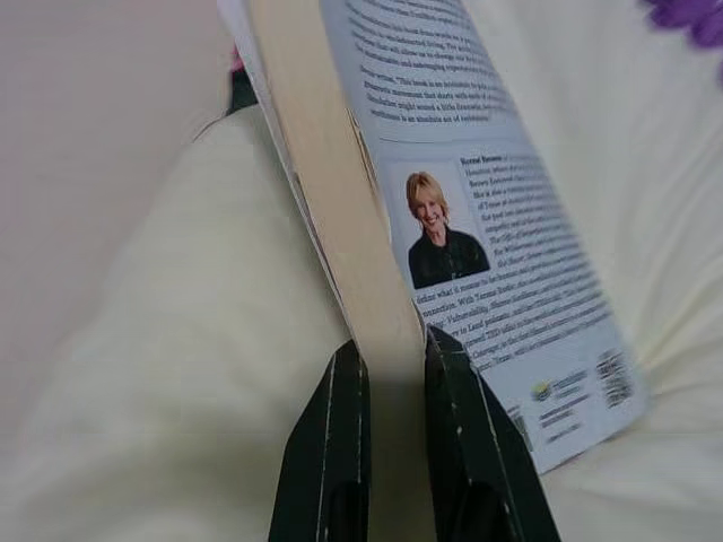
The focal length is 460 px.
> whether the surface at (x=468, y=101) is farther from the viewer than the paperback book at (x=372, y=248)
Yes.
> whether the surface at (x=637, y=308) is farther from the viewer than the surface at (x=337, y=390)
Yes.
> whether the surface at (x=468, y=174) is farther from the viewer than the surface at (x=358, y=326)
Yes.
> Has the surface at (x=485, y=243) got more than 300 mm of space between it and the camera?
No.
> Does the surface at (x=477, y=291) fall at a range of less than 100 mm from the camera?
No.
